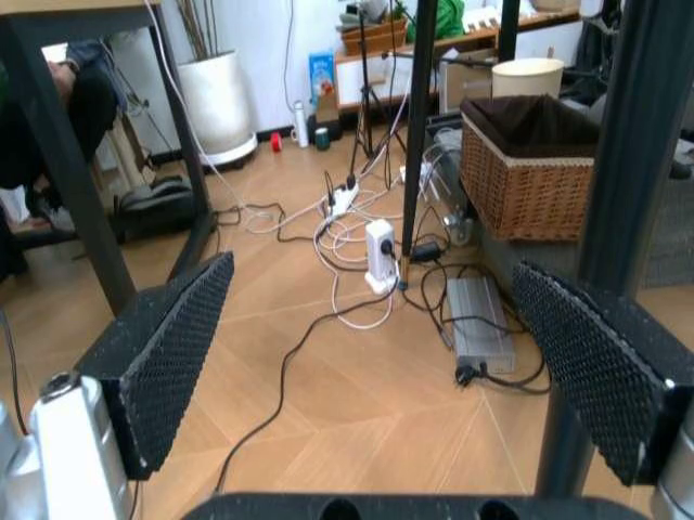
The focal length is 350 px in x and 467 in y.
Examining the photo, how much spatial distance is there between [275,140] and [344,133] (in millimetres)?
467

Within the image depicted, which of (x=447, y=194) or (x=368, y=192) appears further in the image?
(x=368, y=192)

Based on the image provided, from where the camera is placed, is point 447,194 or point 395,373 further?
point 447,194

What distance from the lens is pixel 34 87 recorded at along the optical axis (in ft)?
2.33

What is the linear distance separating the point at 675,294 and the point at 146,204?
1887 mm

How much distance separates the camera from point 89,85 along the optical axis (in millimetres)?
1426

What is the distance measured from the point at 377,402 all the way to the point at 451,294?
341mm

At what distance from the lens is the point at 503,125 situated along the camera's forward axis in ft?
4.09

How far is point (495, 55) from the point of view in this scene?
204.7cm

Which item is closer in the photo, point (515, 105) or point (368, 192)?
point (515, 105)

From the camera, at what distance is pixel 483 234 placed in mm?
1236

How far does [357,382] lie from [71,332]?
1.08 metres

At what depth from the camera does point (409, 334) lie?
3.299 ft

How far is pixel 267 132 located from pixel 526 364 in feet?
7.01

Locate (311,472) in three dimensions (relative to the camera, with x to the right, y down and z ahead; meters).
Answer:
(-0.075, 0.345, 0.755)

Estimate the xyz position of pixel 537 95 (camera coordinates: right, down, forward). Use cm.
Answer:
(67.4, -43.5, 123.6)

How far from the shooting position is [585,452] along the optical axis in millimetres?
343

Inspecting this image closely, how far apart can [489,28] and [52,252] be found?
2607 mm

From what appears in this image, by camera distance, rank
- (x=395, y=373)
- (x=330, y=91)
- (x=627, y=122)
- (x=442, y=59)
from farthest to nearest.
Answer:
(x=330, y=91)
(x=442, y=59)
(x=395, y=373)
(x=627, y=122)

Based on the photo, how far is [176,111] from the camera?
139.9cm

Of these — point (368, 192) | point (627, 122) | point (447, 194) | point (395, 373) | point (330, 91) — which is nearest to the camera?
point (627, 122)

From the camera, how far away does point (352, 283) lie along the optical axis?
3.986 ft

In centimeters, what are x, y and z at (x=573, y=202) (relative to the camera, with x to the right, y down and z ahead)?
(61.5, -11.8, 94.9)
